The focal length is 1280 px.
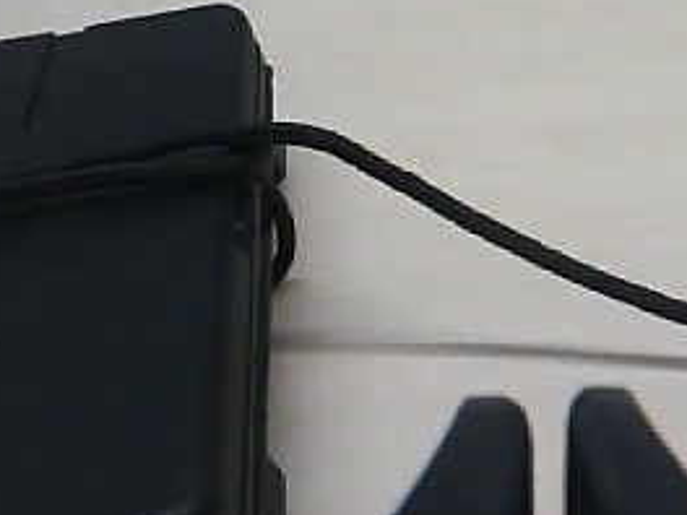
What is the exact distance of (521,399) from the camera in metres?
0.393

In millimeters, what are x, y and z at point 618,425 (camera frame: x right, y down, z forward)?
(23, 14, 106)

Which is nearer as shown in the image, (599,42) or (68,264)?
(68,264)

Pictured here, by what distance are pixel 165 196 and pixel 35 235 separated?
0.130 ft

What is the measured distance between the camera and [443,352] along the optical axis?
0.417 m

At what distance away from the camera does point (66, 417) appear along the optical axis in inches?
13.15

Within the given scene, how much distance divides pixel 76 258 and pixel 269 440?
8.0cm

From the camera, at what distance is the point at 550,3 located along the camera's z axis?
603 mm

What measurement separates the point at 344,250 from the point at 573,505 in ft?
1.226

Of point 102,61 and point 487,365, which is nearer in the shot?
point 487,365

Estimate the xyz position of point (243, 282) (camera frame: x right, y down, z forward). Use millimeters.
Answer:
(-28, 7, 373)

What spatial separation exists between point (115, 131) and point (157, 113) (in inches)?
0.60

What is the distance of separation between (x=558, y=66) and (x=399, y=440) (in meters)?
0.227

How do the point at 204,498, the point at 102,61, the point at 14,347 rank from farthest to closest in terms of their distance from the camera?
1. the point at 102,61
2. the point at 14,347
3. the point at 204,498

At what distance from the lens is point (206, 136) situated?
418 mm

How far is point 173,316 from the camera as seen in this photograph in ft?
1.179

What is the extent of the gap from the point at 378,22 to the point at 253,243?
0.259 meters

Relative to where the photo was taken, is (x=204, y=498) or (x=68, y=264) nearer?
(x=204, y=498)

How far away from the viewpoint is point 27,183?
422 millimetres

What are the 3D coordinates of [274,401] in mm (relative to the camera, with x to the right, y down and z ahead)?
(-21, 46, 416)

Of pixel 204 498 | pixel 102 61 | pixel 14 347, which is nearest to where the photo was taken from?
pixel 204 498

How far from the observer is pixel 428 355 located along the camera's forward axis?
418mm

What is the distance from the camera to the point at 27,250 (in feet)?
1.308
